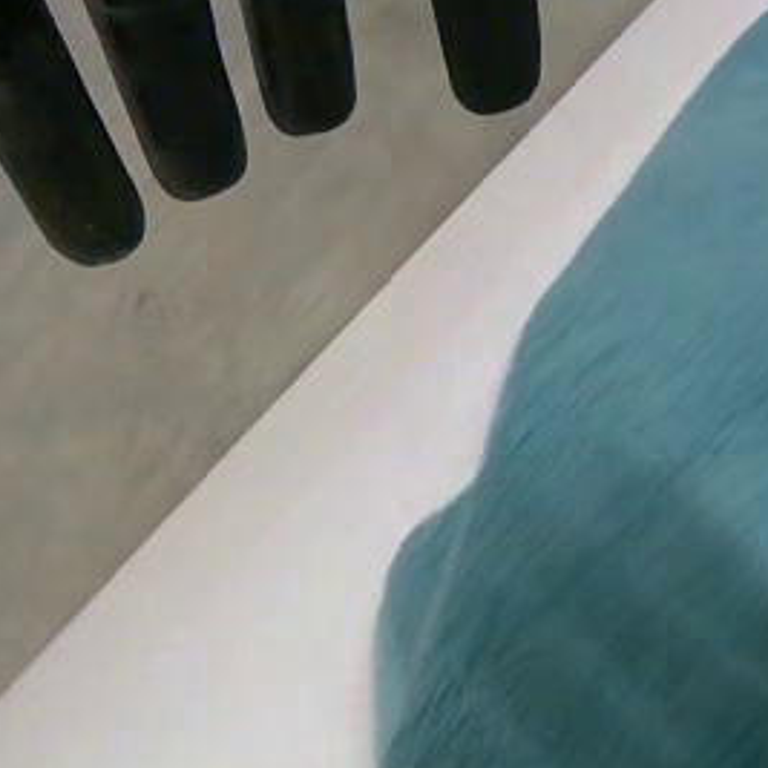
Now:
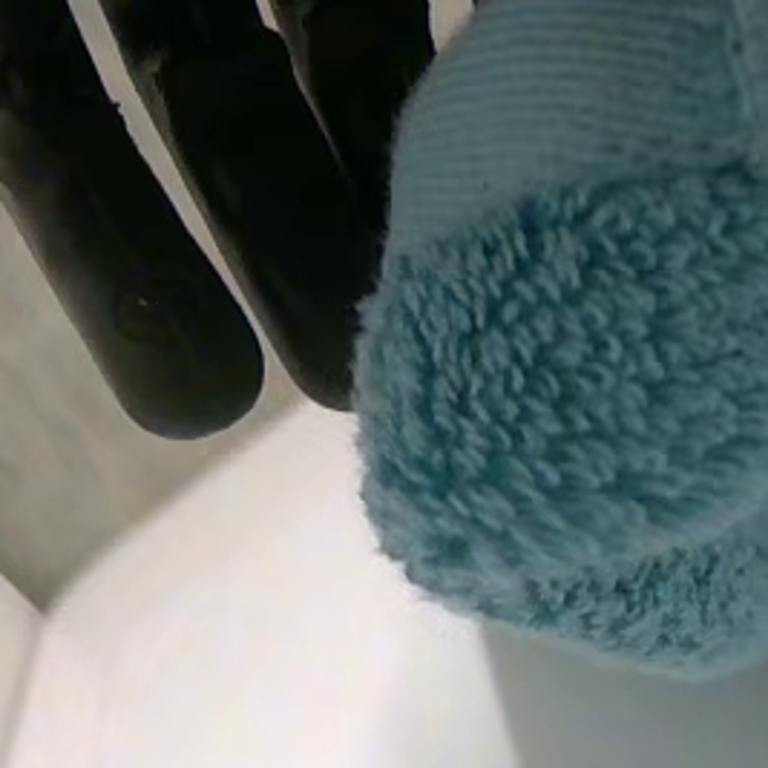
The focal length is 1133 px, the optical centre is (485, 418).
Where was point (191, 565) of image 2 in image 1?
out of view
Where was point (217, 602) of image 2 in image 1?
out of view
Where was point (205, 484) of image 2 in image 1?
[4, 709]
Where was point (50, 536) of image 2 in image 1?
out of view
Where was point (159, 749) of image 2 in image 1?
out of view
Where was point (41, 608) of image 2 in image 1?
out of view
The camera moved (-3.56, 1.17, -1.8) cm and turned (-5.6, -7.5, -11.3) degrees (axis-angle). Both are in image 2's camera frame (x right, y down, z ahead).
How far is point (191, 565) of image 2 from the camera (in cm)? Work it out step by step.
In image 1: out of view, so can't triangulate
Depth by eye ≈ 62.4 cm
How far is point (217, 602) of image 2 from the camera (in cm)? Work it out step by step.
In image 1: out of view, so can't triangulate
Depth by eye ≈ 57.1 cm
